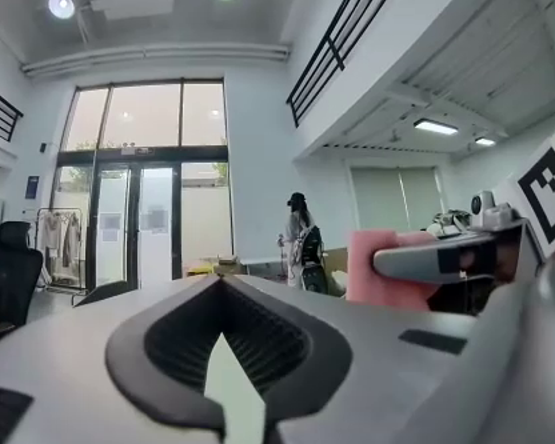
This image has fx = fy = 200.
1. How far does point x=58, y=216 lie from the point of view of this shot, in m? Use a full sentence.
The distance from the camera to point x=58, y=216 is 2.06 meters.
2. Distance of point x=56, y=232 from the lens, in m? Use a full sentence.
Point x=56, y=232 is at a depth of 2.06 meters.
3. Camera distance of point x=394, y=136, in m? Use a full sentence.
Relative to the camera, point x=394, y=136 sits at a depth of 3.08 meters.
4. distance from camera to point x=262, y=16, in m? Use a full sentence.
Point x=262, y=16 lies at roughly 3.03 meters from the camera.
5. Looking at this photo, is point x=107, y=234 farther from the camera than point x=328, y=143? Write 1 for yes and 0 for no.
0
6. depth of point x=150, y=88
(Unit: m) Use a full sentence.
Point x=150, y=88 is at a depth of 3.04 meters.
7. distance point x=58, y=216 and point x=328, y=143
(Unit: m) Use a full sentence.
The actual distance between point x=58, y=216 and point x=328, y=143 is close to 5.04 meters.
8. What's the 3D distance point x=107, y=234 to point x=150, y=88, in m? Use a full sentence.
The vector from point x=107, y=234 to point x=150, y=88 has a length of 3.16 meters.
